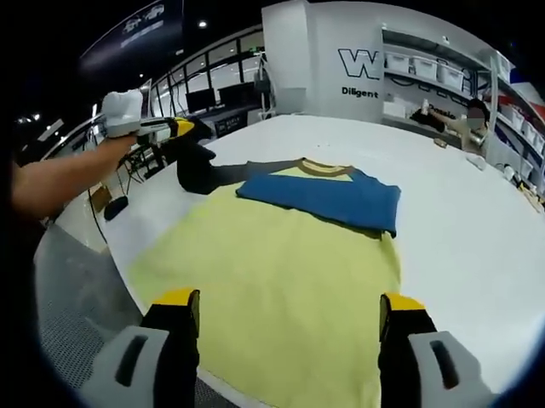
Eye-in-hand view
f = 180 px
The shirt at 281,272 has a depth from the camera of 20.4 centimeters.
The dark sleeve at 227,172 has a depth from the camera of 41.8 centimeters.
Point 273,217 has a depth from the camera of 28.0 centimeters.
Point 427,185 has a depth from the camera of 32.4 centimeters.
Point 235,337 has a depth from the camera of 14.4 centimeters.
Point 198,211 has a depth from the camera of 30.6 centimeters.
